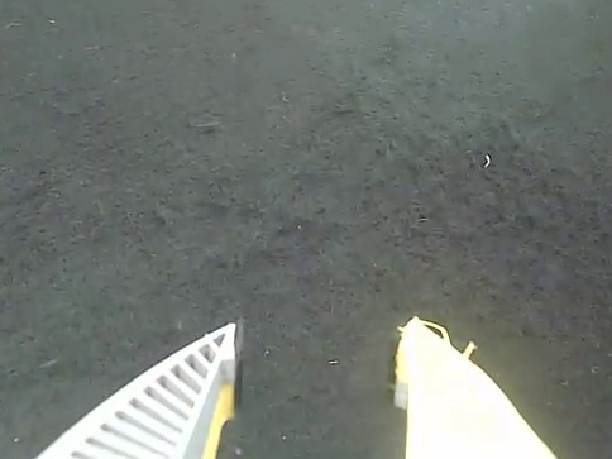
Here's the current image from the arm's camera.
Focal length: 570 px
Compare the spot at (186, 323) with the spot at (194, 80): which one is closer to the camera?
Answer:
spot at (186, 323)
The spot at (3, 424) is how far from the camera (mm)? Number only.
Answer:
184
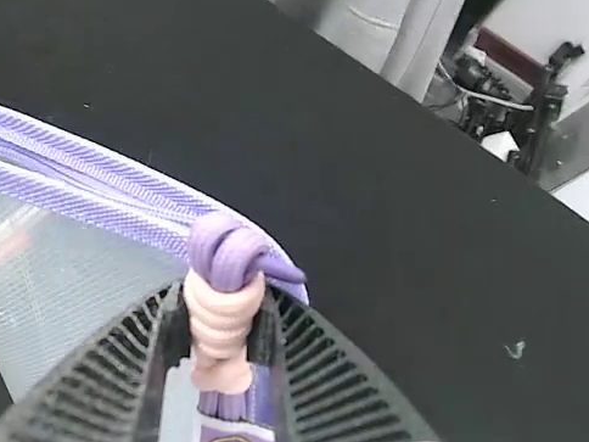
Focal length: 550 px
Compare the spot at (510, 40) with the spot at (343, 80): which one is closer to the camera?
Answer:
spot at (343, 80)
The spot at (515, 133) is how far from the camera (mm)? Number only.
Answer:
1456
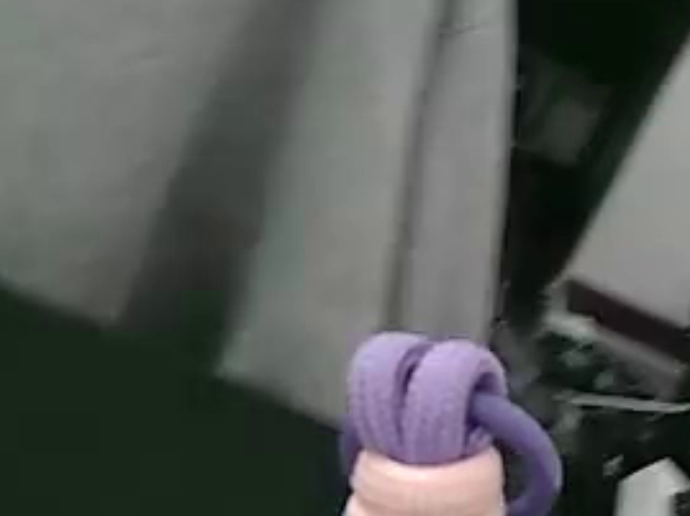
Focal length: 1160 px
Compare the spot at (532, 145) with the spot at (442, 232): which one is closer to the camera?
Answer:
spot at (442, 232)
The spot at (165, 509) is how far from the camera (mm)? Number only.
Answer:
494
